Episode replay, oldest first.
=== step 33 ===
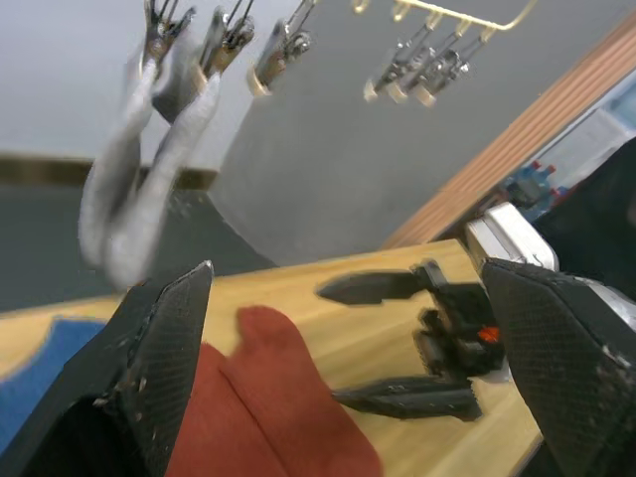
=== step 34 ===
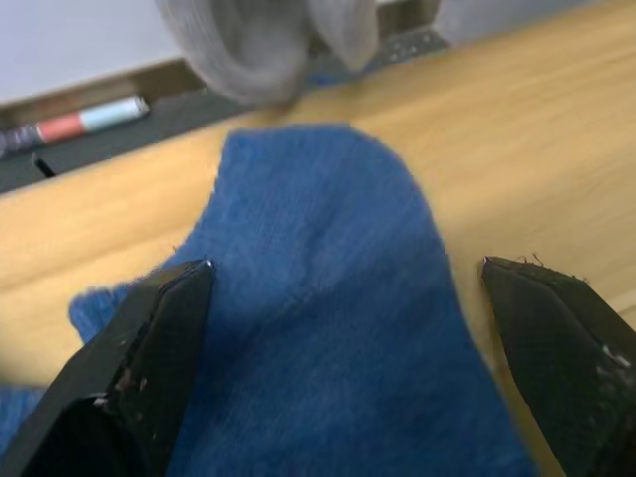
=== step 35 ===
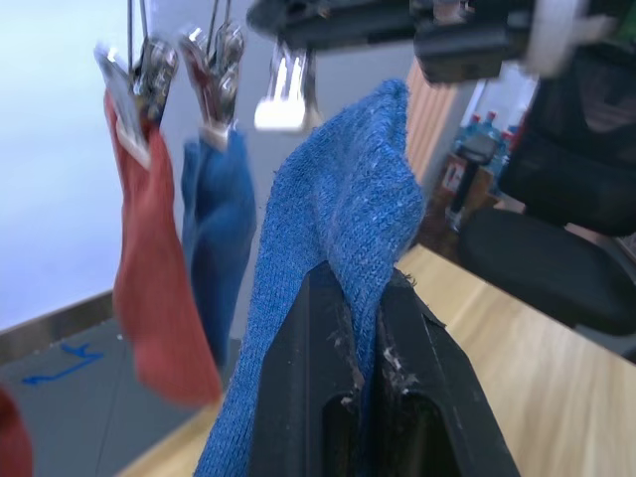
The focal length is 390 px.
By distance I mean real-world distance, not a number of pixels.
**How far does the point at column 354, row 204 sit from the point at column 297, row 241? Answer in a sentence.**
It's about 0.031 meters.

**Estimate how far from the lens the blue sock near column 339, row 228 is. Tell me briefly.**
0.079 meters or so.

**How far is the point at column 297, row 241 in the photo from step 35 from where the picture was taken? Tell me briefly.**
0.104 meters, roughly.

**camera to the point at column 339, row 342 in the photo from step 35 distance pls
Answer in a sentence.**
The camera is 0.062 meters from the point at column 339, row 342 in the photo from step 35.

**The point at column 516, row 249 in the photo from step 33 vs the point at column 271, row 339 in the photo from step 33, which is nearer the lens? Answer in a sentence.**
The closer one is the point at column 516, row 249 in the photo from step 33.

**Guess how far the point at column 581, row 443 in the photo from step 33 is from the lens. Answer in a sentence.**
It's about 0.066 meters away.

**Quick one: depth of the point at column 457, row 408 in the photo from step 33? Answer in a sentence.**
The depth is 0.209 meters.

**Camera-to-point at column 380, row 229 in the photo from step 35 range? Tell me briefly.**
0.073 meters.

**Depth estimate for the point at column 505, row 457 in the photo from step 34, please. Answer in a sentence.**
The camera is 0.081 meters from the point at column 505, row 457 in the photo from step 34.

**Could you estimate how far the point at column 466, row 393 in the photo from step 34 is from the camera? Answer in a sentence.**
The depth is 0.088 meters.

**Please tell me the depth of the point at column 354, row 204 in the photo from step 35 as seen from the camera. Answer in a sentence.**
Its depth is about 0.077 meters.

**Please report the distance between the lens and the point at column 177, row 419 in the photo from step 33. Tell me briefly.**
0.076 meters.

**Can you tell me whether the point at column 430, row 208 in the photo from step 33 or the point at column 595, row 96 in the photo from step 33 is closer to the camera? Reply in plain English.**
Closer: the point at column 595, row 96 in the photo from step 33

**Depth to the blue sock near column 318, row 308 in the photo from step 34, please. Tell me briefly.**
0.096 meters, roughly.

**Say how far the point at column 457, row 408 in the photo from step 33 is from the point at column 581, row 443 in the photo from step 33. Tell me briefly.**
Roughly 0.158 meters.

